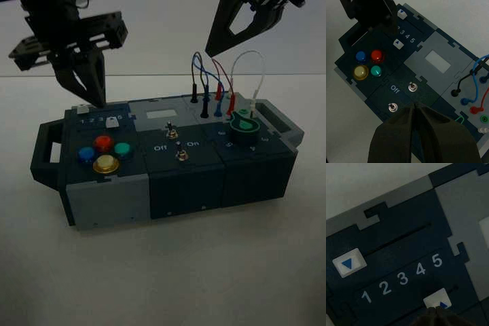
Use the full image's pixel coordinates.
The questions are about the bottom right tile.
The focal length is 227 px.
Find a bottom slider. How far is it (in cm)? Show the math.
Location: (438, 299)
Edge pixels: (427, 306), (448, 296)
Size in the image = √((448 - 427)² + (306 - 296)²) = 23 px
Actual size ≈ 1.8 cm
Depth = focal length × actual size / size in the image = 227 × 1.8 / 23 = 17.8 cm
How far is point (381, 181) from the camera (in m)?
0.163
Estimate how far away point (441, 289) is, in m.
0.177
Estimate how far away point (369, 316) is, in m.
0.170
